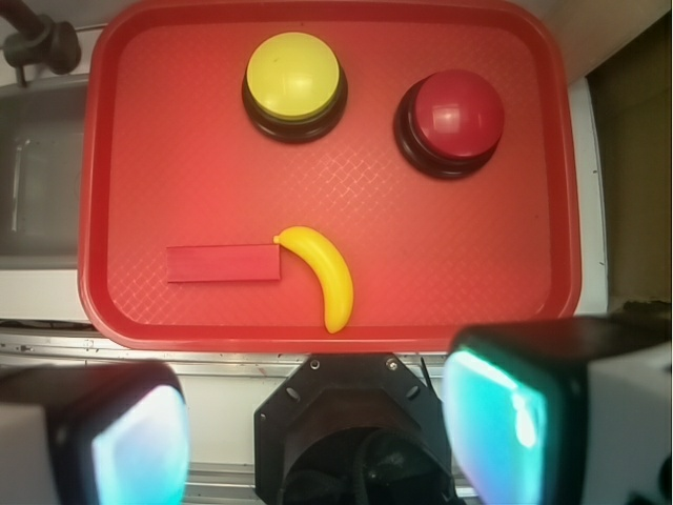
camera-to-yellow button @ (294, 76) distance (centimeters): 25.3
closer one (the point at (70, 128), the point at (426, 147)): point at (426, 147)
the banana @ (325, 277) camera range (centimeters): 26.7
viewer distance to the point at (364, 193) (centimeters): 28.6
the point at (47, 355) observed depth (centimeters): 30.7
camera range to the point at (516, 183) (centimeters): 28.7
the point at (427, 337) depth from viewpoint (centimeters): 26.8
camera range to the point at (175, 281) (centimeters): 27.8
